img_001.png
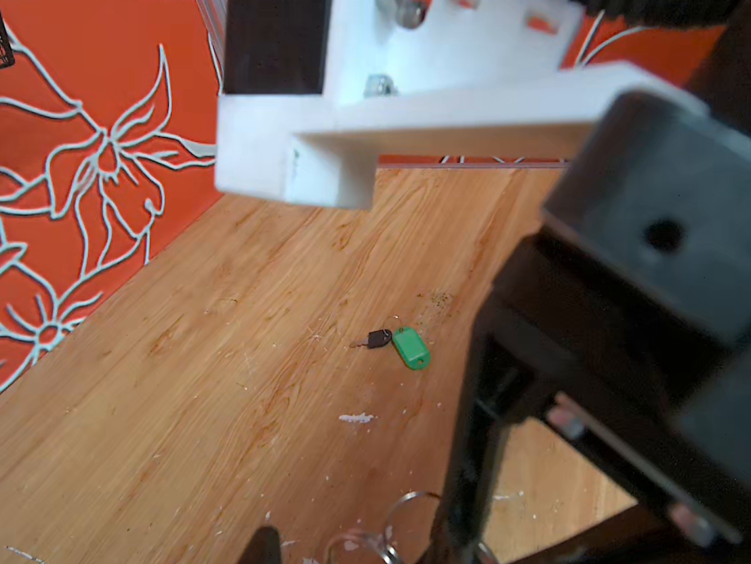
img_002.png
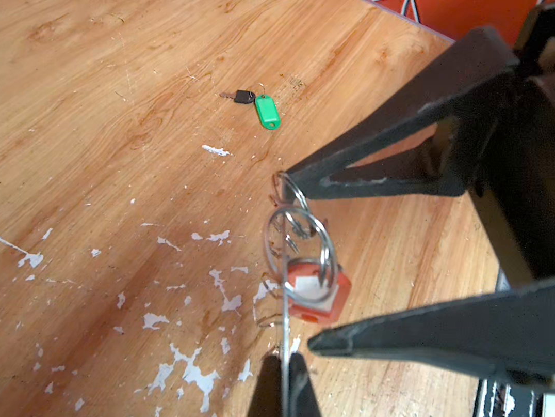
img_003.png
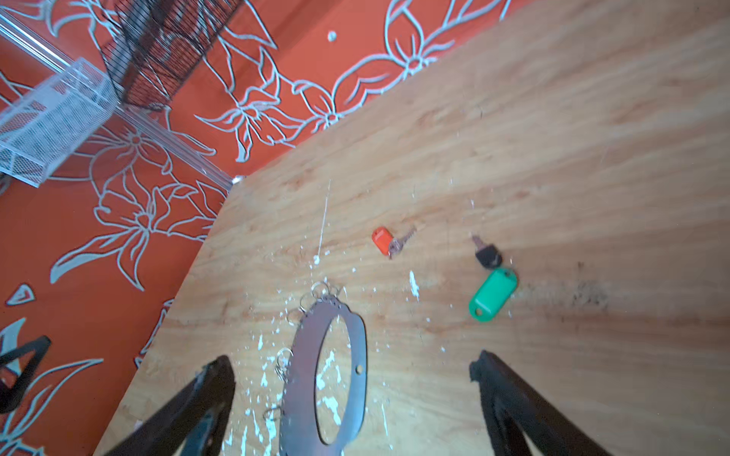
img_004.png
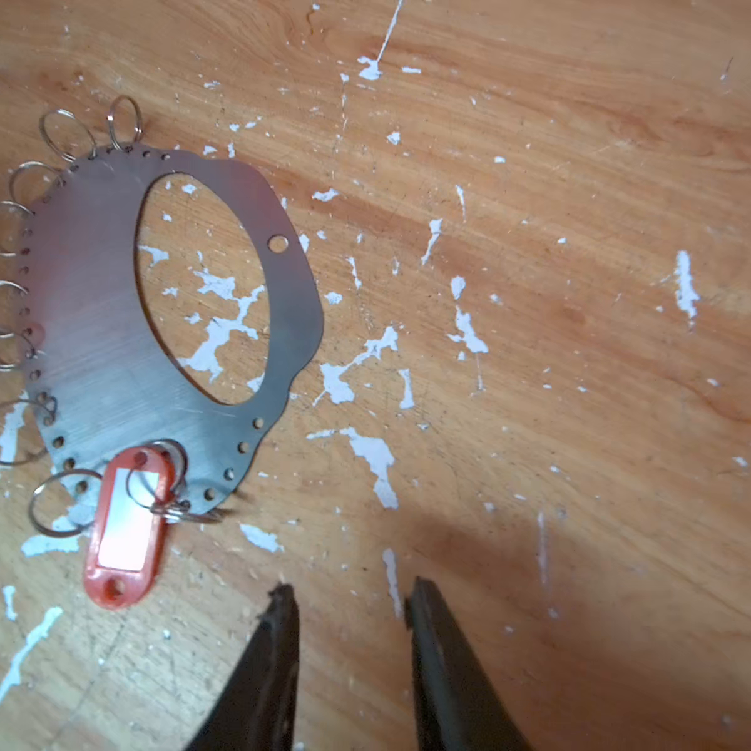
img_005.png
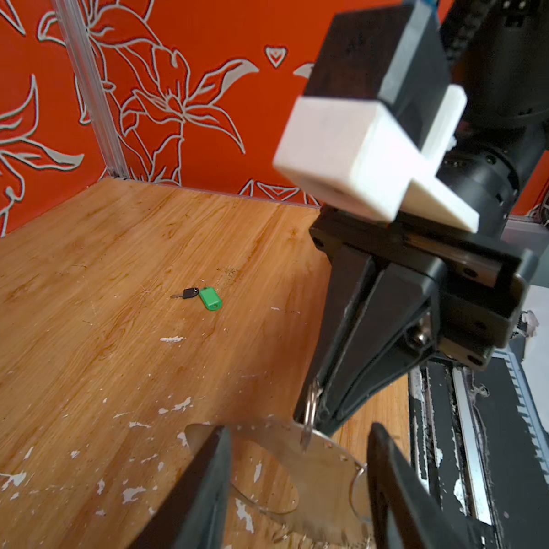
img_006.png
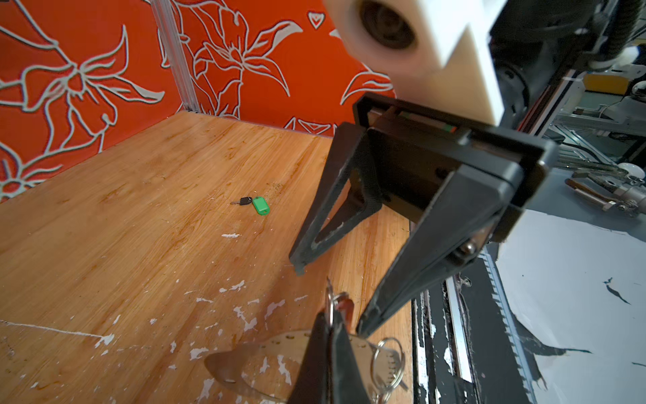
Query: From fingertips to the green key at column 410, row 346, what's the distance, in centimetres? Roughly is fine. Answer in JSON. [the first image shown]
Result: {"value_cm": 31}
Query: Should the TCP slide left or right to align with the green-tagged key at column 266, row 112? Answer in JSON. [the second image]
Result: {"value": "left"}
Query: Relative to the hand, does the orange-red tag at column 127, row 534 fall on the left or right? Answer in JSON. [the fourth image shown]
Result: {"value": "left"}
